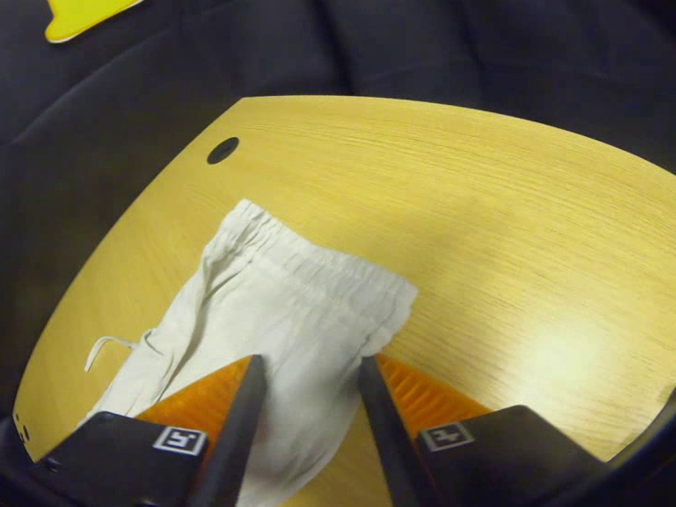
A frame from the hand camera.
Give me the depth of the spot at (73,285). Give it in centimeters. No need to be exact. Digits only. 34
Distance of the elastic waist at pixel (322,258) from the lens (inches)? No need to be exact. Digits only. 7
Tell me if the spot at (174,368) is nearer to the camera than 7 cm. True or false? False.
